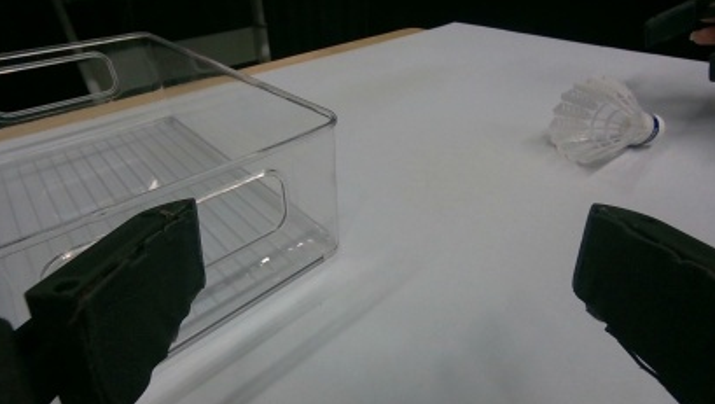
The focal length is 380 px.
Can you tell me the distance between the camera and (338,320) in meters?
0.174

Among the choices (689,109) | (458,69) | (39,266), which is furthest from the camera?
(458,69)

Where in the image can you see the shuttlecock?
(598, 123)

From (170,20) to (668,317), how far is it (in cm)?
188.7

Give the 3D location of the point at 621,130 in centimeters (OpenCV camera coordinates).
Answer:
(19.8, -5.4, 28.5)

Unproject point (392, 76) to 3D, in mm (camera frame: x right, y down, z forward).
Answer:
(41, -149, 450)

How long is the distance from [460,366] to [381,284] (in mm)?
53

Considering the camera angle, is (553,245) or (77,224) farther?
(553,245)

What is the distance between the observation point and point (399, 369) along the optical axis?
155 mm

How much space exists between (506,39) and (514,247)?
0.477m

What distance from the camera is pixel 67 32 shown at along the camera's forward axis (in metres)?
1.356

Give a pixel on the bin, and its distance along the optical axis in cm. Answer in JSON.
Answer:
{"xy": [158, 167], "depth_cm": 28.8}

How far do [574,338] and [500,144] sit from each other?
0.181m

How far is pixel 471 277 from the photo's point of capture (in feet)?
0.642

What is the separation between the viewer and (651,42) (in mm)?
359

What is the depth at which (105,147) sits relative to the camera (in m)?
0.311

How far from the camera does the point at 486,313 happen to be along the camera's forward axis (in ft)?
0.581

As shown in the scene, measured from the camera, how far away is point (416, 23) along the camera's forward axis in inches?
51.53

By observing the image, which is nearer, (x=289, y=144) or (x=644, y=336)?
(x=644, y=336)
